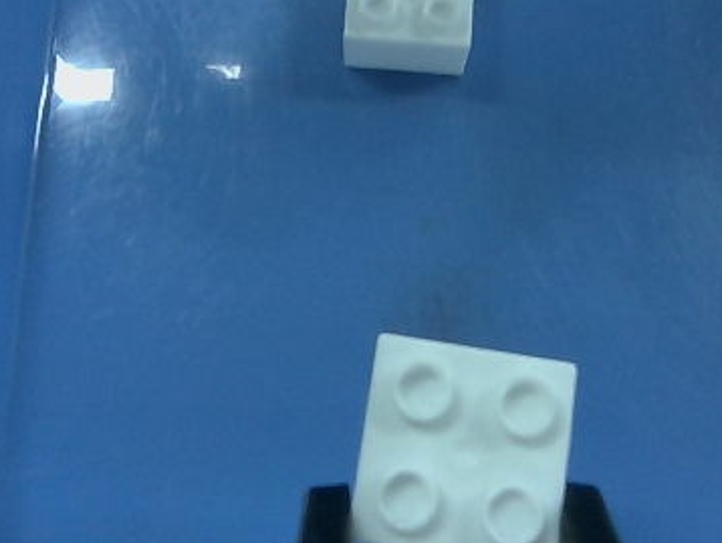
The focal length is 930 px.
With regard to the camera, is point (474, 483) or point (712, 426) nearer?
point (474, 483)

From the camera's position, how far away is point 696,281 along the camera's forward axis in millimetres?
237

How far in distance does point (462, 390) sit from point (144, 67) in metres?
0.143

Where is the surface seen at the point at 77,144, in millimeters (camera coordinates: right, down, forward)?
(-73, -33, 242)

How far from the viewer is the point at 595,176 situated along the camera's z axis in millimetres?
241

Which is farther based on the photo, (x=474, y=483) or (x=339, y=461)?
(x=339, y=461)

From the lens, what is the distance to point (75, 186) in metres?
0.240

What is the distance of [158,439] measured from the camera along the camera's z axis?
230 mm

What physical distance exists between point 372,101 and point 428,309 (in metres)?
0.057

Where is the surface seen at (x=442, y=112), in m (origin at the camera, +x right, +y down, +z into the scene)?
(0.022, -0.042, 0.244)

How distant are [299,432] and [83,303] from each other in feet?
0.205

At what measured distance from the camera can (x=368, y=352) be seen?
0.234m

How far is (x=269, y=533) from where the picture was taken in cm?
22.7

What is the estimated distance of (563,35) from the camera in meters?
0.248

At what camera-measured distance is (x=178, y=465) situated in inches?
9.03

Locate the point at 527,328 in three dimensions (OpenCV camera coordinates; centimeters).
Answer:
(4.2, 1.4, 23.5)

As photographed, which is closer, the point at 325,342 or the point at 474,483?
the point at 474,483

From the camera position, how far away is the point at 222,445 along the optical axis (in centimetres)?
23.0

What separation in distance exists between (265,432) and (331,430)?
0.016m

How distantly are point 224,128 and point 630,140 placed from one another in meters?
0.107

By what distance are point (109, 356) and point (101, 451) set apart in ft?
0.074
